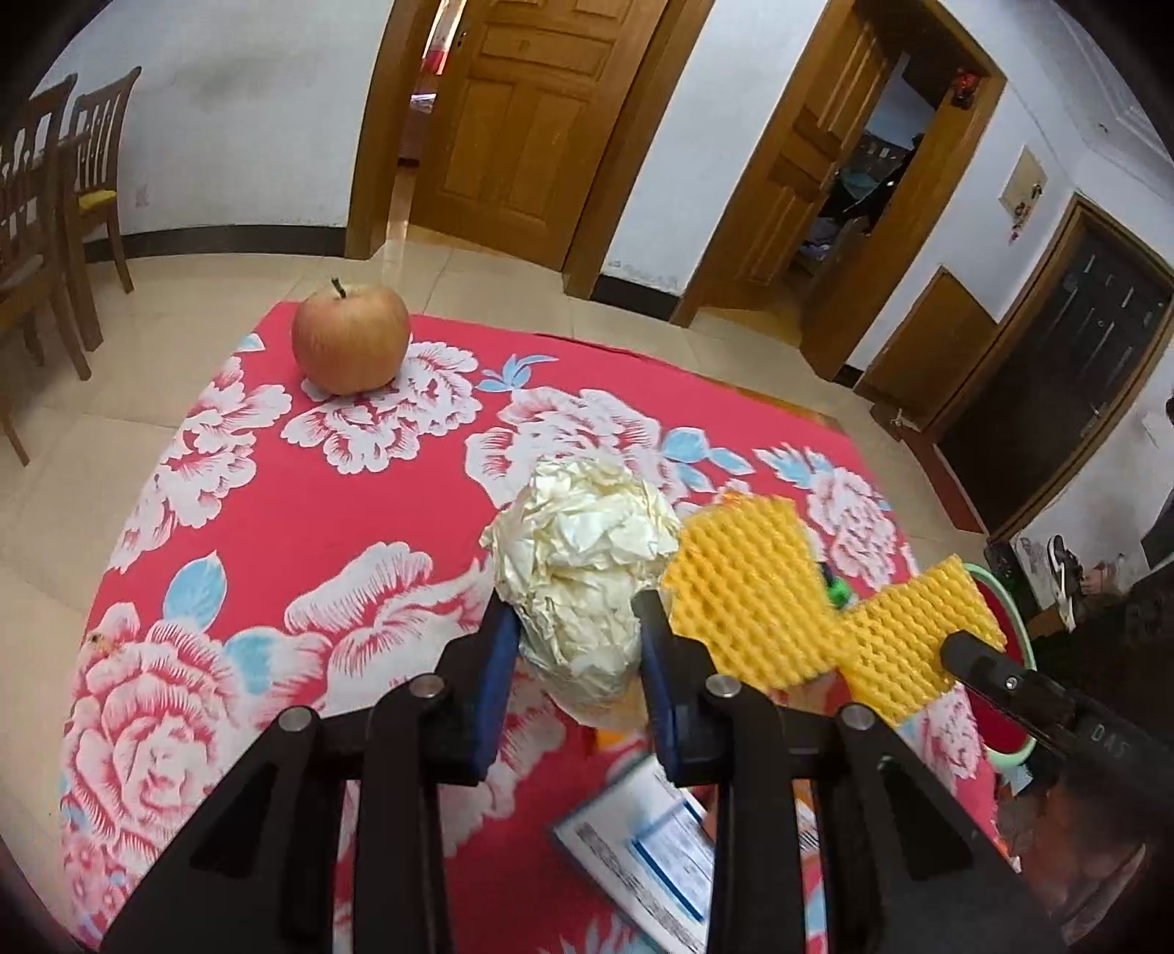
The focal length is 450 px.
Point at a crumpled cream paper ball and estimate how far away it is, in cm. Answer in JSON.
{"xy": [580, 566], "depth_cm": 9.9}
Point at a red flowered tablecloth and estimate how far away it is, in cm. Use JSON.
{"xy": [293, 514], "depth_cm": 18.0}
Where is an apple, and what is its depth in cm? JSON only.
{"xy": [351, 340], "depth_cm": 20.5}
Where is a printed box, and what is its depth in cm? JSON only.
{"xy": [646, 859], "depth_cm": 11.4}
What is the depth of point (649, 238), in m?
1.487
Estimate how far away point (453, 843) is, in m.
0.117
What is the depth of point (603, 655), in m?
0.097
